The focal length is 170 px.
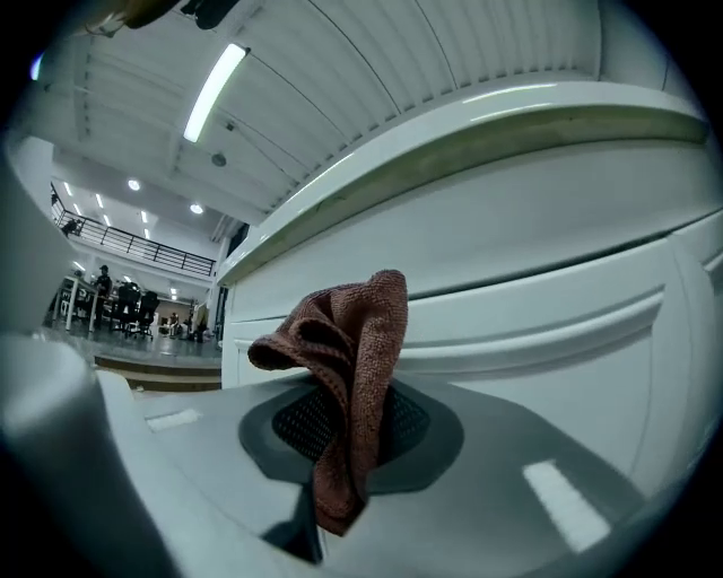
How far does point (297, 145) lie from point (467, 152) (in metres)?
2.542

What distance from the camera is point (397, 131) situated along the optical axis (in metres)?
0.120

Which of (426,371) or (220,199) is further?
(220,199)

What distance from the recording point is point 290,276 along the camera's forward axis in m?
0.209

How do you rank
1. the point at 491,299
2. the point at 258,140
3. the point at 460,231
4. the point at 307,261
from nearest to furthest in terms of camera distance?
1. the point at 491,299
2. the point at 460,231
3. the point at 307,261
4. the point at 258,140

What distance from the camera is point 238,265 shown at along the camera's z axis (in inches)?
10.71

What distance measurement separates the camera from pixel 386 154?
11.9 cm

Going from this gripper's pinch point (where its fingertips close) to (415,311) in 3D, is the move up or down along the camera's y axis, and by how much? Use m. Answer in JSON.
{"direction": "up", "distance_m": 0.035}

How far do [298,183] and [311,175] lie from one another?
290 mm

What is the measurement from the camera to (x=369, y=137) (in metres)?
1.667

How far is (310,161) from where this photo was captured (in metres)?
2.053

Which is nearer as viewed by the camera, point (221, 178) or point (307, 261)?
point (307, 261)

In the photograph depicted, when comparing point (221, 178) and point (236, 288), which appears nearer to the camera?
point (236, 288)

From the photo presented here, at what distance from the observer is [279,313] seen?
207 mm

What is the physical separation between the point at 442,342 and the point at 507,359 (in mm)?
42

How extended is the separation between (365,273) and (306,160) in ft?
8.744

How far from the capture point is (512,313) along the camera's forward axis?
0.262 ft

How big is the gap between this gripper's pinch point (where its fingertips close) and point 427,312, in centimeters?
6.2

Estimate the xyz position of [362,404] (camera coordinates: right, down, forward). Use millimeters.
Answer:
(1, 58, 72)

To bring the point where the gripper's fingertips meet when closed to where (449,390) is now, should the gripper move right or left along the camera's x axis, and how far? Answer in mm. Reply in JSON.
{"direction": "right", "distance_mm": 47}

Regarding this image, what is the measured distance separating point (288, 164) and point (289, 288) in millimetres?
2680

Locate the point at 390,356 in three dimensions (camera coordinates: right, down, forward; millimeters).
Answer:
(14, 33, 75)

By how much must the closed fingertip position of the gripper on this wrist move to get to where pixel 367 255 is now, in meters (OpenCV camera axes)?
(0.013, -0.078, 0.042)

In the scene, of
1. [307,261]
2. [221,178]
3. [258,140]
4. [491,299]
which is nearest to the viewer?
[491,299]

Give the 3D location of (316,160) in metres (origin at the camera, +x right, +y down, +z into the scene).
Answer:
(-0.617, -1.734, 2.049)

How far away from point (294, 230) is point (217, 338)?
4565 millimetres

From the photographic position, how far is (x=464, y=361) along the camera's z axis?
0.299 ft
